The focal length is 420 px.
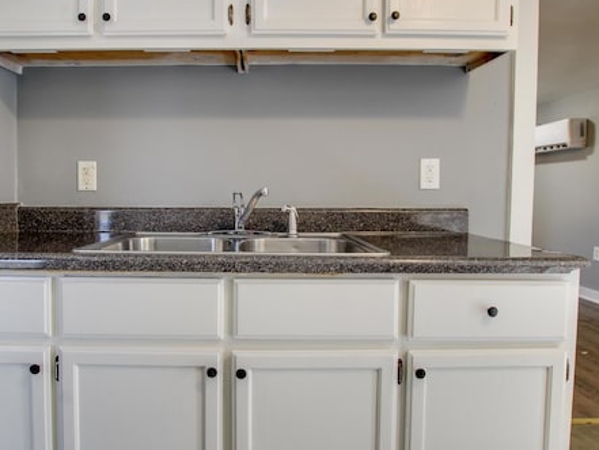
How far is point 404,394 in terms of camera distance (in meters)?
1.09

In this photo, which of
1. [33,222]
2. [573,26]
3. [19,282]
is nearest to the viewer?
[19,282]

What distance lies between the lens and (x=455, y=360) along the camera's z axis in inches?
42.9

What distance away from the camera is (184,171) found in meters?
1.58

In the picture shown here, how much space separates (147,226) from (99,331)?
607mm

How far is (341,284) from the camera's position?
3.43 ft

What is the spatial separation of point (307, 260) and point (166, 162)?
82 centimetres

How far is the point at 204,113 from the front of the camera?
5.13 ft

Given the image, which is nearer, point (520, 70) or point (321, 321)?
point (321, 321)

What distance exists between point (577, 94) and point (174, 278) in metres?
4.93

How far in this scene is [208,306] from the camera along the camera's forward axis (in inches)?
40.2

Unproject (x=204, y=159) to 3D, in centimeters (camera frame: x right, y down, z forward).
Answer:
(-36, -25, 158)

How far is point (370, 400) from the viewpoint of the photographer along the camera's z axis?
1080mm

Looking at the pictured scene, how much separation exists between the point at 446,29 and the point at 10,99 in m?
1.54

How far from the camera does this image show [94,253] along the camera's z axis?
100 cm

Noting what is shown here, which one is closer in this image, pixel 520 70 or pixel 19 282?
pixel 19 282

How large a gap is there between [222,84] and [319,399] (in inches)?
44.4

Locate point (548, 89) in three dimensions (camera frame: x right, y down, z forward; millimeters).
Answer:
(2453, -1362, 4419)

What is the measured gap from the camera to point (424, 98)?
1.64 metres

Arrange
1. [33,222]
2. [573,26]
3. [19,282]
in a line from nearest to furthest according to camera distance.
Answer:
[19,282] < [33,222] < [573,26]

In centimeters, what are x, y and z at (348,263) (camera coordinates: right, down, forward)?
(11, 9, 103)

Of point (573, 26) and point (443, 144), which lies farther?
point (573, 26)

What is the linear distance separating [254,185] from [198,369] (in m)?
0.76
